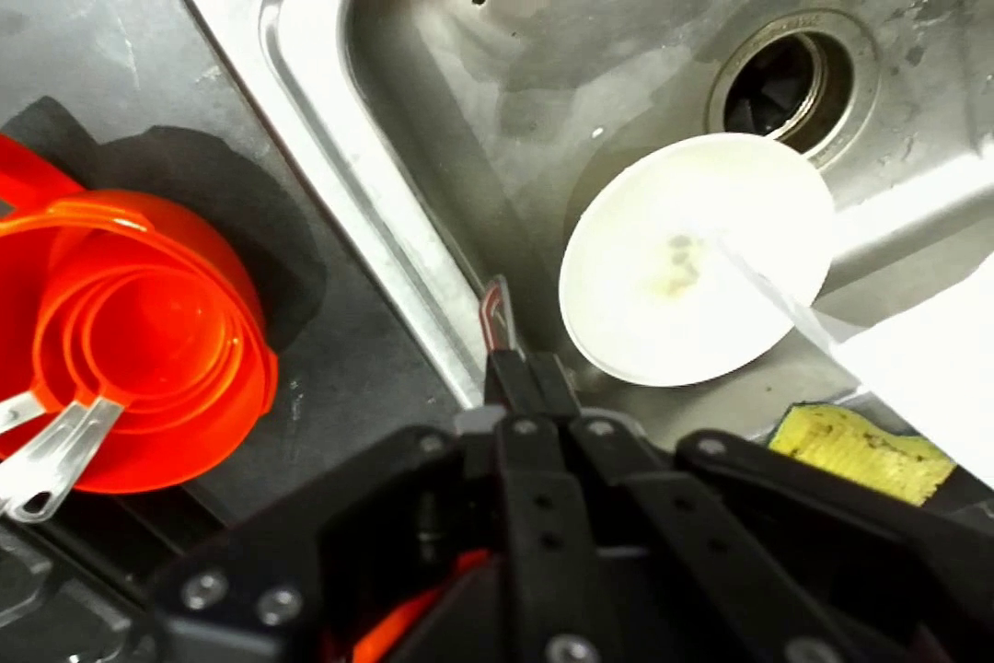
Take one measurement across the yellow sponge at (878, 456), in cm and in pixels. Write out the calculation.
Real size ≈ 10.8 cm
Endpoints: (782, 419), (945, 482)
Size in the image = sqrt((945 - 782)^2 + (482 - 419)^2) = 175 px
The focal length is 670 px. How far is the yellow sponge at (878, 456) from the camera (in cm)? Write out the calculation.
Depth = focal length * real size / size in the image = 670 * 10.8 / 175 = 41.3 cm
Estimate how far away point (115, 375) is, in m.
0.308
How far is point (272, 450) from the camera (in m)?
0.426
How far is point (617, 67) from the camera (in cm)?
43.8
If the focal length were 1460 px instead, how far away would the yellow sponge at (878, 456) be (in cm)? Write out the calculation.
Depth = focal length * real size / size in the image = 1460 * 10.8 / 175 = 90.1 cm
